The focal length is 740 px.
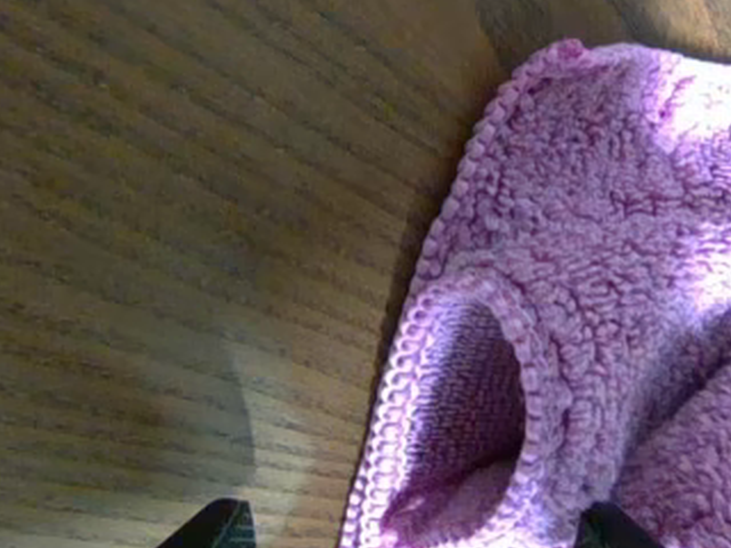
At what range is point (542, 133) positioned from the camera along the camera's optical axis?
0.336 feet

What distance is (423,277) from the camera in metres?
0.10

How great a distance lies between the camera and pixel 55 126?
0.07m

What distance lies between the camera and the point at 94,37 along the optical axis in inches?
2.75

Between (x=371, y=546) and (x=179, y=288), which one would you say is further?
(x=371, y=546)

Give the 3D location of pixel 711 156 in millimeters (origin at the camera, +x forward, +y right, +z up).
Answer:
(119, 57, 19)

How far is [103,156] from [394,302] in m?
0.05

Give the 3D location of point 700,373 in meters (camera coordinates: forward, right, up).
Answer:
(0.116, 0.054, -0.016)

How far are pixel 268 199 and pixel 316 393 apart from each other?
0.104 feet

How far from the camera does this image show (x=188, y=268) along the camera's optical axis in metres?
0.09

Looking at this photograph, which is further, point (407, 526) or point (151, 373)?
point (407, 526)

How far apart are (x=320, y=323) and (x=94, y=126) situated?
40 mm

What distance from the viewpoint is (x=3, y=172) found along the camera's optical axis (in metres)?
0.07

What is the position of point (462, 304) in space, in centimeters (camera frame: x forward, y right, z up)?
(9.9, 1.3, -0.4)

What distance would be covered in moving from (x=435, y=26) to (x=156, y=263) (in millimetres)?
43

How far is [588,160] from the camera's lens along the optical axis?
0.351 feet

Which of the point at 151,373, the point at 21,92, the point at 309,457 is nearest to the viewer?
the point at 21,92

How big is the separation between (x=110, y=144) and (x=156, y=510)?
0.05 m

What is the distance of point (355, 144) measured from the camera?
0.297 feet

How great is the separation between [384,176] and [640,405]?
48 millimetres

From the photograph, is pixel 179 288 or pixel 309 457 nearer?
pixel 179 288

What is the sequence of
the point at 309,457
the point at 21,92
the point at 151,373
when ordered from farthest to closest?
the point at 309,457 > the point at 151,373 > the point at 21,92

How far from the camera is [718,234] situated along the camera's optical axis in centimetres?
11.1
